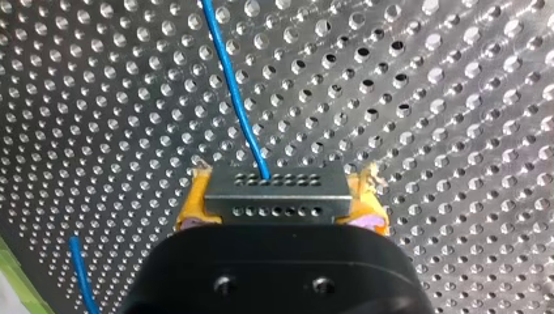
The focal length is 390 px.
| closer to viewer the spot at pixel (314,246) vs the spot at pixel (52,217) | spot at pixel (314,246) |
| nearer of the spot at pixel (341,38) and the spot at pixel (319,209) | spot at pixel (319,209) |
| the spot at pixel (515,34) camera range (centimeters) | 21.2 |
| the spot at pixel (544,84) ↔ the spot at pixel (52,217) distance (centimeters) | 43.8 |
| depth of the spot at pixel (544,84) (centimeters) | 22.1 |
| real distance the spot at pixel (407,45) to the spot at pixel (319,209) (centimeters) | 15.4 |
